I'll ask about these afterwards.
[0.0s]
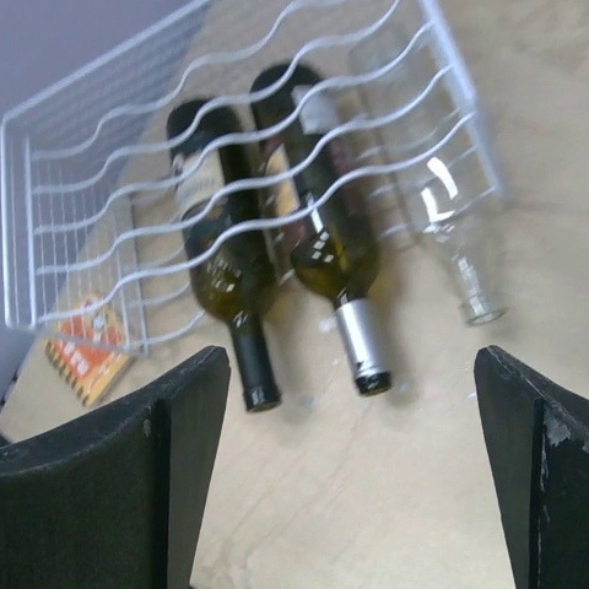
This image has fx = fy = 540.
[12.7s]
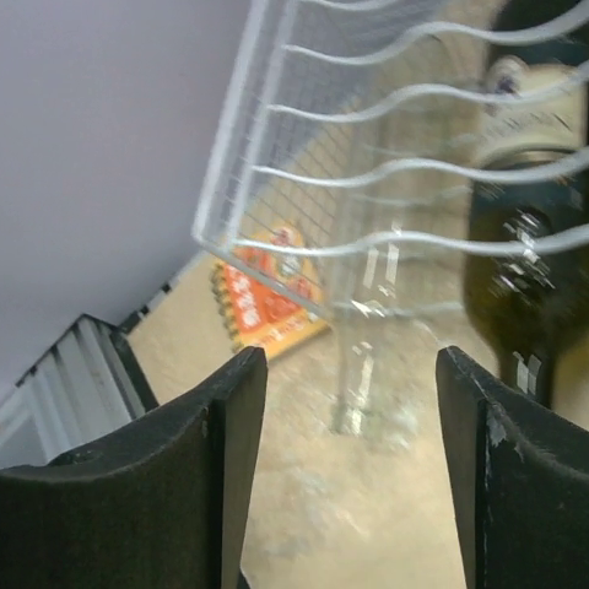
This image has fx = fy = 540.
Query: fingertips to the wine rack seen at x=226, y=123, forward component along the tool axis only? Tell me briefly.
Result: Estimated 6.3 in.
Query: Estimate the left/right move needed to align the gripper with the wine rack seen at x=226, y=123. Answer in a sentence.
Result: It's 2.6 in to the left.
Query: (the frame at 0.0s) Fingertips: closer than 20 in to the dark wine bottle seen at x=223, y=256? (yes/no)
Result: yes
